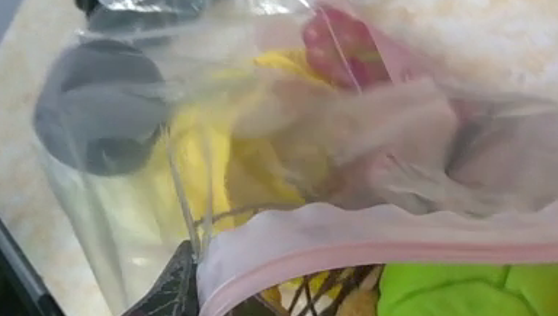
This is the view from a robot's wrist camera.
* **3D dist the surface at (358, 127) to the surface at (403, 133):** 19 mm
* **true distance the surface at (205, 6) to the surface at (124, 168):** 162 mm
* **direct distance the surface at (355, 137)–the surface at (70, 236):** 281 mm
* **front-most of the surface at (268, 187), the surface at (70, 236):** The surface at (268, 187)
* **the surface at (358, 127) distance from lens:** 270 mm
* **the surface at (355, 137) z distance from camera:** 265 mm
